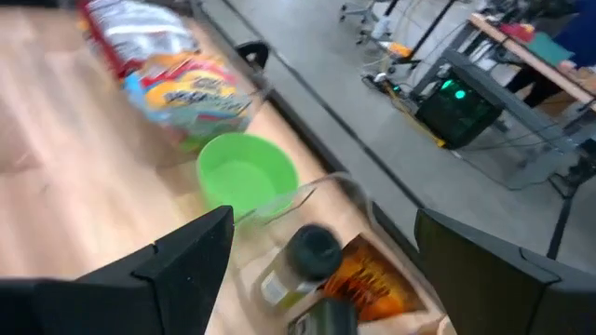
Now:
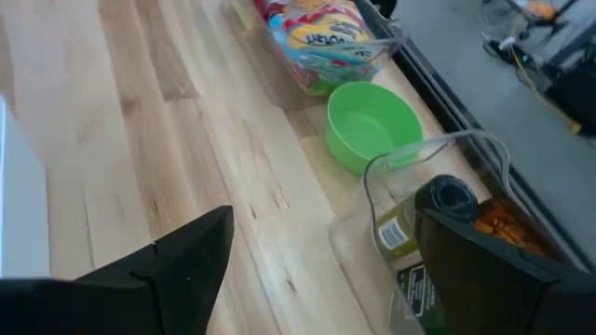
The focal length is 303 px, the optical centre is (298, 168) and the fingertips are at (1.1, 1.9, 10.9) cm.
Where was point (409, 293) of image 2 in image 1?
out of view
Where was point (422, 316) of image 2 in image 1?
out of view
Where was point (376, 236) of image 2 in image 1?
[262, 292]
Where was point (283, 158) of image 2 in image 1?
[154, 224]
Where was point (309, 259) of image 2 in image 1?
out of view
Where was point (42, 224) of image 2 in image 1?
out of view
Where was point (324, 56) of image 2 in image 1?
[189, 113]
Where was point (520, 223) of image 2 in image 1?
[380, 259]
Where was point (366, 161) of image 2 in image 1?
[242, 216]
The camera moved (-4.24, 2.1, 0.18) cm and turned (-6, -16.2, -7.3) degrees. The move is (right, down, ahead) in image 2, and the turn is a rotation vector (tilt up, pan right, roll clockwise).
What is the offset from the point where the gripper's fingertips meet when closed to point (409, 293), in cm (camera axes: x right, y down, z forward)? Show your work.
Match in image 1: out of view, so can't triangulate
Depth ≈ 26.7 cm
Right of the camera = (x − centre x) × depth ÷ focal length = (409 − 298) × 26.7 ÷ 303 = 9.8 cm
Down from the camera = (y − centre y) × depth ÷ focal length = (293 − 168) × 26.7 ÷ 303 = 11.0 cm
Offset = (right, down, depth) − fingertips = (9.8, 11.0, 26.7) − (1.1, 1.9, 10.9) = (8.7, 9.1, 15.8) cm
If I closed now, would that point be between the fingertips? no
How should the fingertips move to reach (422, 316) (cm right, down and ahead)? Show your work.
Match in image 1: out of view, so can't triangulate
Depth ≈ 23.7 cm
Right of the camera ≈ 9.8 cm
Down from the camera ≈ 11.8 cm
Offset = (right, down, depth) − fingertips = (9.8, 11.8, 23.7) − (1.1, 1.9, 10.9) = (8.7, 9.9, 12.8) cm
If I closed now, would that point be between the fingertips? no
